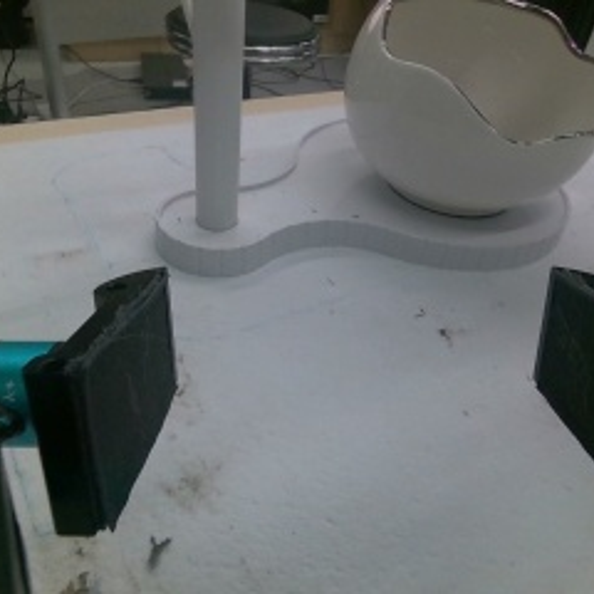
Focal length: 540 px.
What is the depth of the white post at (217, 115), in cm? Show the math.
Real size ≈ 1.8 cm
Endpoints: (196, 115), (238, 115)
Apparent size = 238 - 196 = 42 px
Depth = focal length * real size / apparent size = 540 * 1.8 / 42 = 23.1 cm
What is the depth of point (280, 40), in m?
1.03
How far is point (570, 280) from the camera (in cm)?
9.3
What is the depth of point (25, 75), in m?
2.09
